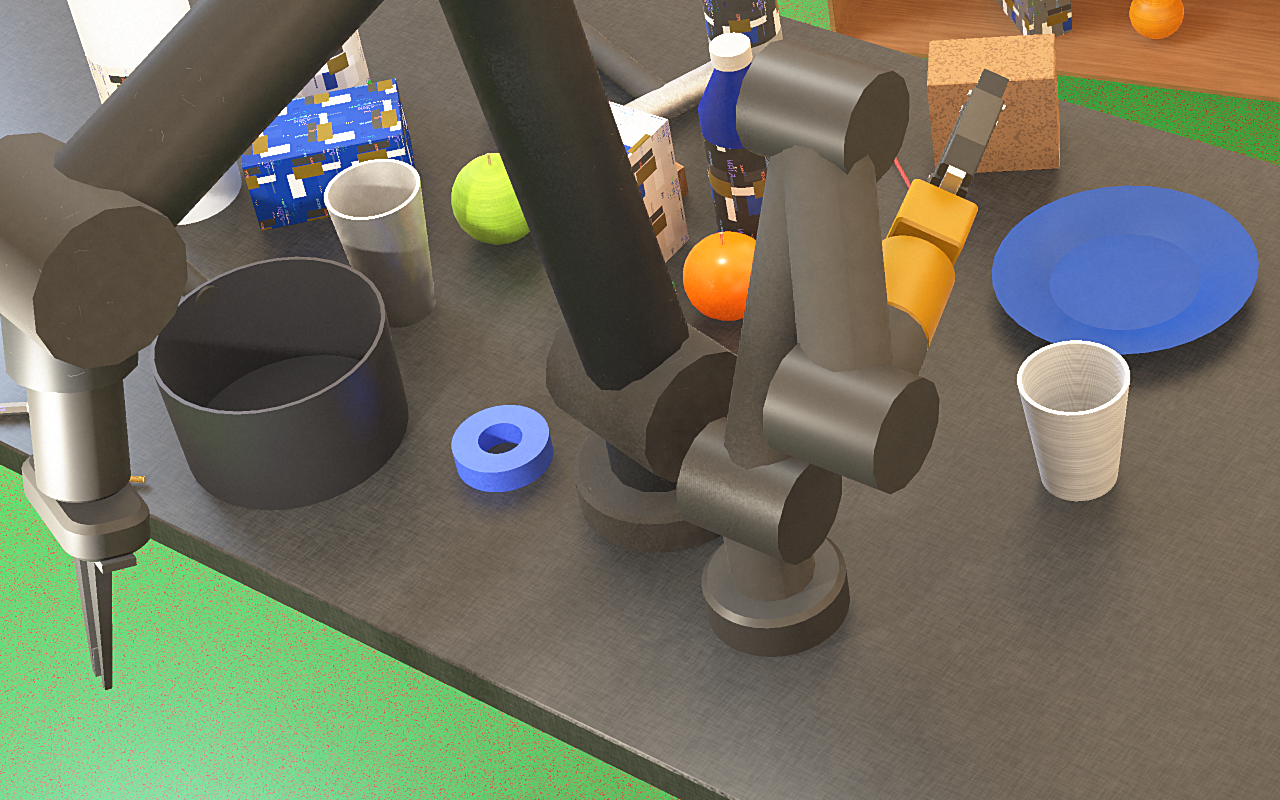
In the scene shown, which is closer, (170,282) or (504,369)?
(170,282)

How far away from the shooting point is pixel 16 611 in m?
3.230

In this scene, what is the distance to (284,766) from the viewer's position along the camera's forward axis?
299.2cm

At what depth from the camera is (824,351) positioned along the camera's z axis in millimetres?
1667

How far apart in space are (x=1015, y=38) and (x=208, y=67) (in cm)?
82.1

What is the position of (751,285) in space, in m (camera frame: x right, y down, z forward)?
(0.069, -0.070, 1.742)

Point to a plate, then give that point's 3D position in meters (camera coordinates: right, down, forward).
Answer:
[1125,268], at (0.353, -0.096, 2.064)

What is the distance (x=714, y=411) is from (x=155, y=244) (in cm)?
47.3

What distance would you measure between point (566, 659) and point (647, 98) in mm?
583

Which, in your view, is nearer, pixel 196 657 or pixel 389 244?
pixel 389 244

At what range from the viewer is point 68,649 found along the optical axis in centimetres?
317.2

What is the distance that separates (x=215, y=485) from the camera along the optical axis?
6.617 feet

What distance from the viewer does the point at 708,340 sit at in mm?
1863

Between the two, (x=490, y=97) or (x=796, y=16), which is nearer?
(x=490, y=97)

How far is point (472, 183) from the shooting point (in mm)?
2161

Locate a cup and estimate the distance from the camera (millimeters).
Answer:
(385, 234), 2073 millimeters

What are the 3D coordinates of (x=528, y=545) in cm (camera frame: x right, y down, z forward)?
(-7.7, 10.0, 194.6)

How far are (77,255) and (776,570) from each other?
1.727 feet

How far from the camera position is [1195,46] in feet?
12.099
